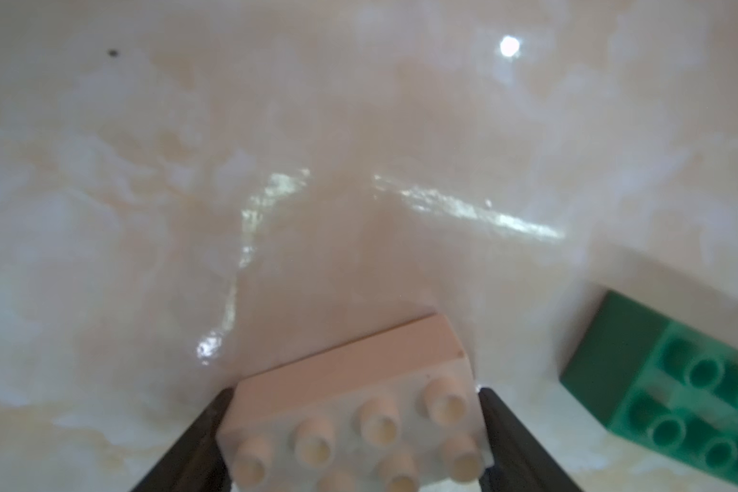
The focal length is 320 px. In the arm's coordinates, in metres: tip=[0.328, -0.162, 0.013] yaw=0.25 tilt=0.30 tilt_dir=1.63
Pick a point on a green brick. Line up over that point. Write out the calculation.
Green brick: pixel (707, 407)
Spot straight below the gripper: (357, 396)
Offset right in the image ≈ 0.087 m
Offset up in the image ≈ 0.008 m (as if seen from straight overhead; perspective puts the point's pixel below the landing spot)
Image right, in the arm's axes = (cos(yaw), sin(yaw)) = (cos(0.25), sin(0.25)) = (0.969, 0.247)
Image up, in the arm's axes = (-sin(yaw), cos(yaw)) = (-0.247, 0.969)
Move = offset right × image right + offset up × image up = 0.087 × (0.969, 0.247) + 0.008 × (-0.247, 0.969) = (0.082, 0.029) m
Target = tip + move = (0.328, -0.162) + (0.082, 0.029) = (0.410, -0.133) m
Distance to move = √(0.082² + 0.029²) = 0.087 m
Lined up before the move (within 0.02 m)? 0.087 ≥ 0.02, so no
